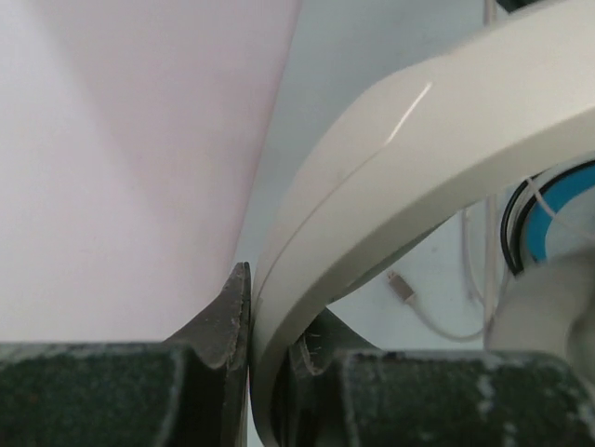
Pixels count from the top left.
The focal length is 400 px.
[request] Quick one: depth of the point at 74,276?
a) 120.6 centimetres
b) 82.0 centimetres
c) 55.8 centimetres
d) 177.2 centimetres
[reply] c)
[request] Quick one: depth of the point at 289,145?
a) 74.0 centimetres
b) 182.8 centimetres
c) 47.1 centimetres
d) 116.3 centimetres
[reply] a)
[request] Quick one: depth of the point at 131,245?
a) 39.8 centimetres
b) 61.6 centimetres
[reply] b)
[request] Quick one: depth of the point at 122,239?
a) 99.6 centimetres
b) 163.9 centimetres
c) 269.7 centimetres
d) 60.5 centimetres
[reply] d)
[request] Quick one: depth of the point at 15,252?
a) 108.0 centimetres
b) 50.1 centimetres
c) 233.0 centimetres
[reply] b)
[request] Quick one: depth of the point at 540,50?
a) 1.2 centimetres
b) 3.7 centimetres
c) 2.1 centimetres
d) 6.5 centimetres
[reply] d)
